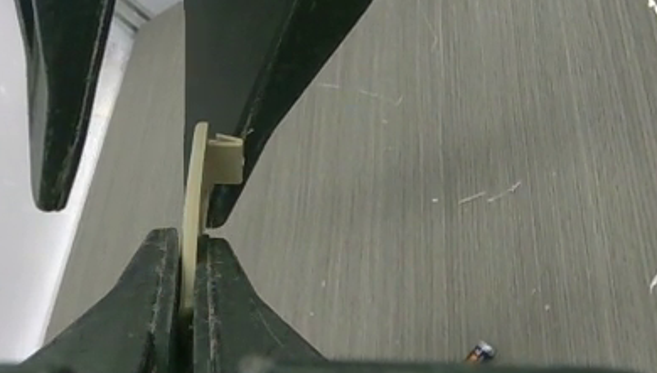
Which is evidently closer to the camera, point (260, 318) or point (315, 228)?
point (260, 318)

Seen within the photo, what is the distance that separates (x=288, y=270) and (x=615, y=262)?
0.214 m

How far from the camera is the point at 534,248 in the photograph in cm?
41.9

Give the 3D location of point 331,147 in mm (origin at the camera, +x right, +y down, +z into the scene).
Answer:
(-1, -30, 558)

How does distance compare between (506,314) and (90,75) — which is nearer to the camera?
(90,75)

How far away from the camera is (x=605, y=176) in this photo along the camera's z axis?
1.364 feet

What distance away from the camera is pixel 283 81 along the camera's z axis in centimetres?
17.0

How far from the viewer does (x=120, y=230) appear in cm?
67.5

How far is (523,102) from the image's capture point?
47.2 centimetres

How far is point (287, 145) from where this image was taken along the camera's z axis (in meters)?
0.592

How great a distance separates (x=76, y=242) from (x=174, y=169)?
0.142m

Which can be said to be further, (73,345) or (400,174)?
(400,174)

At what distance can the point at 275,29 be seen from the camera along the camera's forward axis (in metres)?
0.165

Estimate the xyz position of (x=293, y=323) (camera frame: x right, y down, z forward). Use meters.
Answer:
(-0.025, 0.091, 0.492)

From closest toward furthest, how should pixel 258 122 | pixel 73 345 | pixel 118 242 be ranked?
pixel 73 345 → pixel 258 122 → pixel 118 242

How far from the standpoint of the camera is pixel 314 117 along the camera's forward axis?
58.8 cm

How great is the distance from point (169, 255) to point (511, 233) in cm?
33.1

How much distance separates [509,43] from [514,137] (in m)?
0.077

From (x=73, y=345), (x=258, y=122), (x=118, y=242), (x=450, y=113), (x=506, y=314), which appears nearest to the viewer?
(x=73, y=345)

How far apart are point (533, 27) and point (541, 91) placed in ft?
0.178

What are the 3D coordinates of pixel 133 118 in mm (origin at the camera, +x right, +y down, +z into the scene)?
(-213, -74, 771)

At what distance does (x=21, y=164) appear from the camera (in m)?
0.727

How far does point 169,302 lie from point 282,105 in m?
0.078
